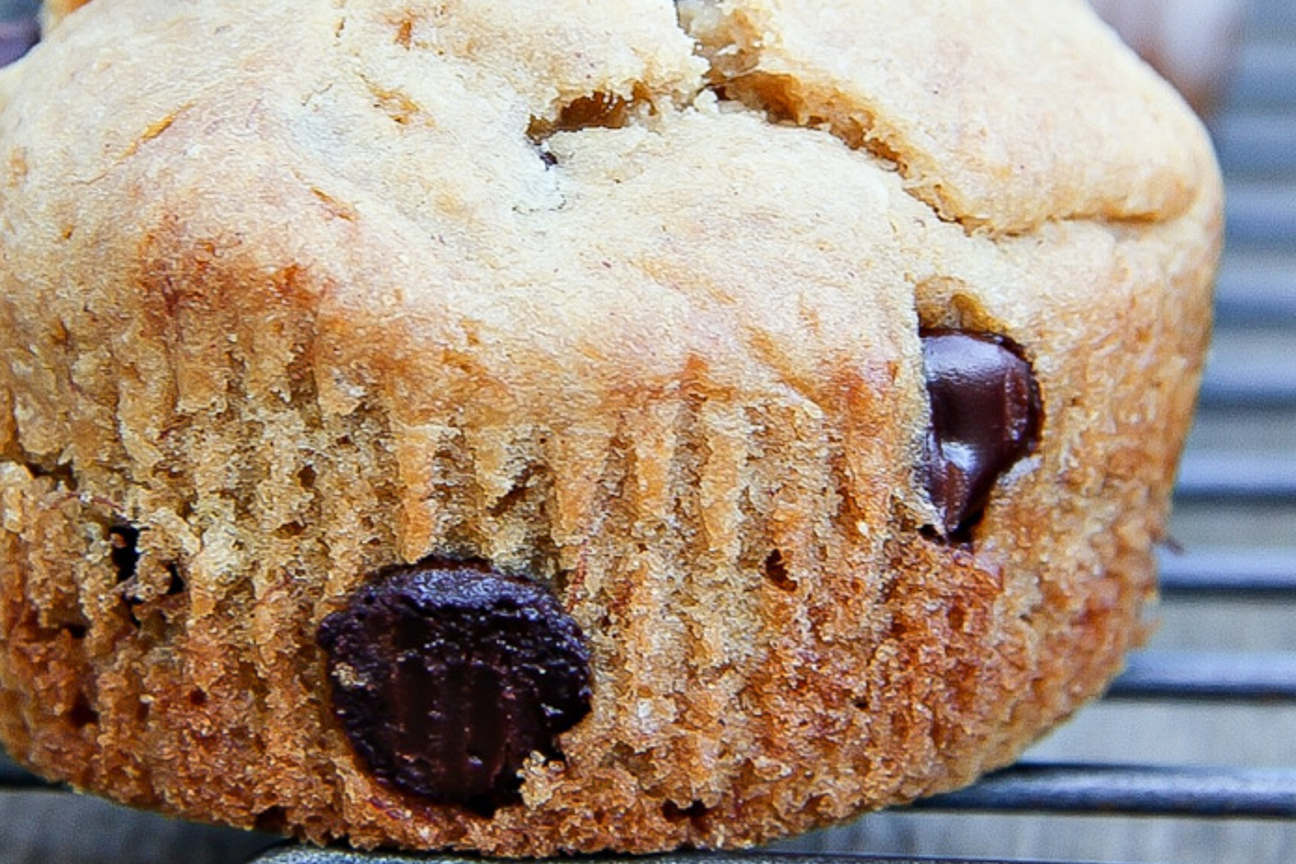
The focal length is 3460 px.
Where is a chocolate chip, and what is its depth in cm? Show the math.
Position in the image: (454, 678)
Endpoints: (320, 644), (589, 708)
Size in the image = sqrt((589 - 320)^2 + (708 - 644)^2) = 277 px
Real size: about 1.3 cm
Depth = focal length * real size / size in the image = 3460 * 1.3 / 277 = 16.2 cm
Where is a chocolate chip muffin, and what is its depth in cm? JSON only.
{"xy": [551, 329], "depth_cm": 15.9}
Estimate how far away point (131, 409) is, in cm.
16.4
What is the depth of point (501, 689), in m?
0.16
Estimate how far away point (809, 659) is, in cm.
16.5
